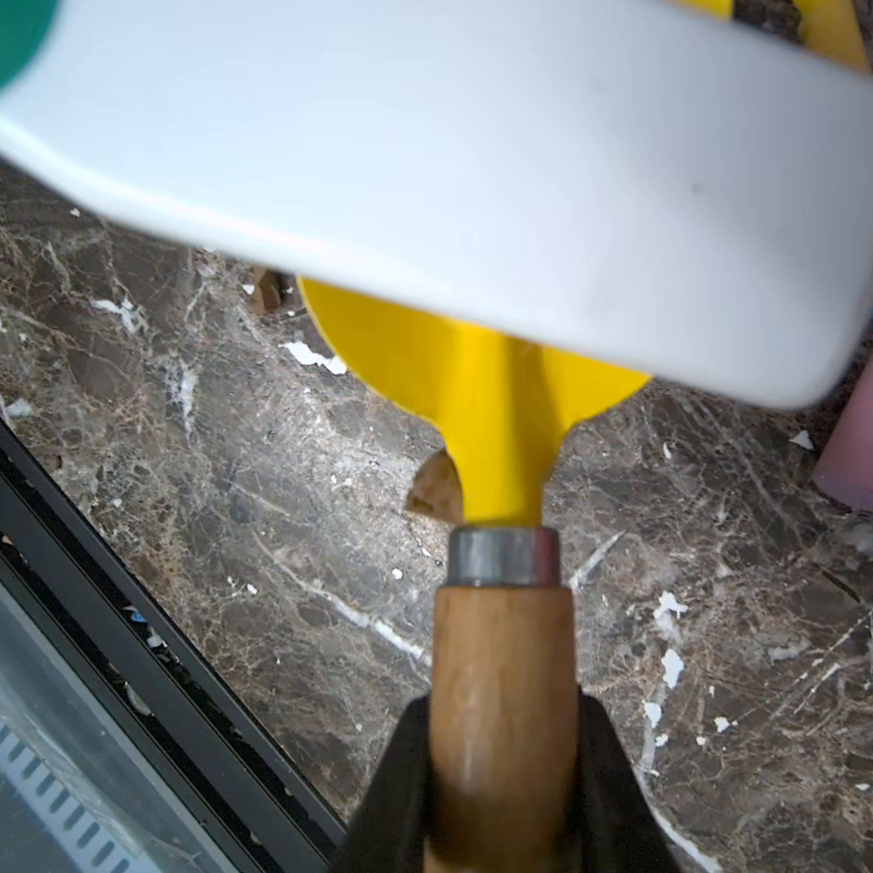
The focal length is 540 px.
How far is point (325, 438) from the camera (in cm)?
24.0
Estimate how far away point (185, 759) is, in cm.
26.3
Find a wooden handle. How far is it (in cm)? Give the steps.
Position in the image: (505, 646)
Edges: (429, 732), (577, 737)
Span in pixels = √((577 − 429)² + (737 − 732)²) = 148 px
True span ≈ 2.1 cm
Depth = focal length × true span ÷ span in pixels = 540 × 2.1 ÷ 148 = 7.7 cm
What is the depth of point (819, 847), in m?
0.216
